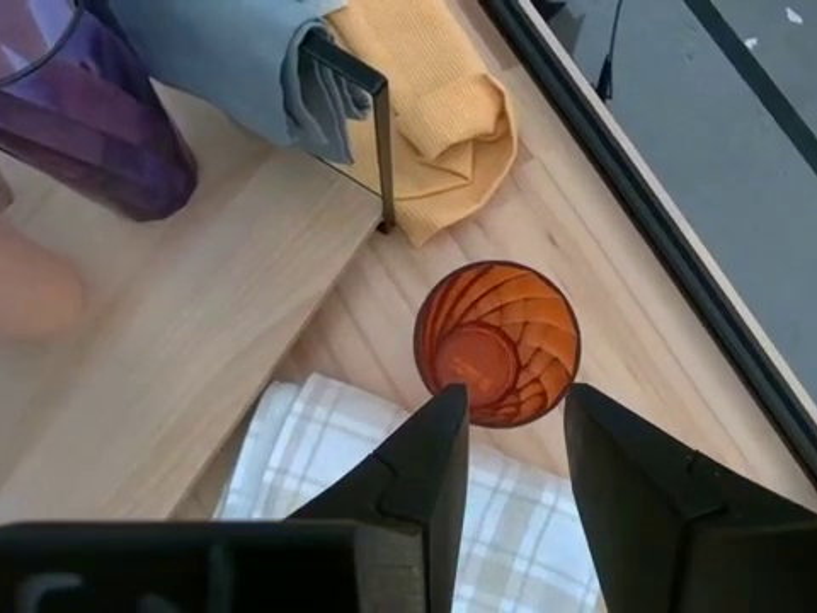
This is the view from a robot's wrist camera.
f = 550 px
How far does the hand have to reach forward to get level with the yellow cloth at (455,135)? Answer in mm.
326 mm.
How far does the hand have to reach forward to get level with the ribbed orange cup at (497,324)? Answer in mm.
273 mm.
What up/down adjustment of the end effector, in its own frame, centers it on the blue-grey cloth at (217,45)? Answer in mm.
Move the gripper 81 mm up.
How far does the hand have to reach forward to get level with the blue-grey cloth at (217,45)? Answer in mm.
183 mm.
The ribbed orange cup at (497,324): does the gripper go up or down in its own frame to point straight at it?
Move the gripper down.
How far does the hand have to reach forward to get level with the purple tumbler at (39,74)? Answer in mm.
133 mm.
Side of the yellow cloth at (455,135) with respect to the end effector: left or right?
Left, no doubt.
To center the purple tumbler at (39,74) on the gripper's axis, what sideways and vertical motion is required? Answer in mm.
Move 177 mm left and 67 mm up.
